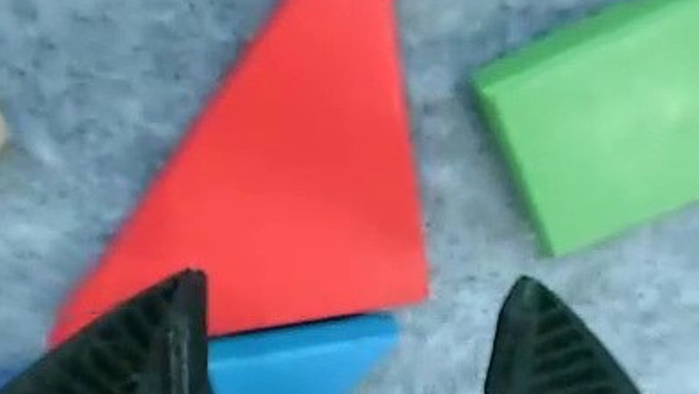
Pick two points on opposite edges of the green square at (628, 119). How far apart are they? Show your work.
Real size ≈ 3.3 cm
Edges: (587, 17), (666, 213)
Apparent size = √((666 - 587)² + (213 - 17)²) = 211 px
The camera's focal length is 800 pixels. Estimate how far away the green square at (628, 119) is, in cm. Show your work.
Depth = focal length × real size / apparent size = 800 × 3.3 / 211 = 12.5 cm
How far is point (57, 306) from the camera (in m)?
0.141
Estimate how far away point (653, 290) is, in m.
0.140
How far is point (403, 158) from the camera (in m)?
0.122
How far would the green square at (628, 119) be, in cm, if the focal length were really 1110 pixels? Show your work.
Depth = focal length × real size / apparent size = 1110 × 3.3 / 211 = 17.4 cm
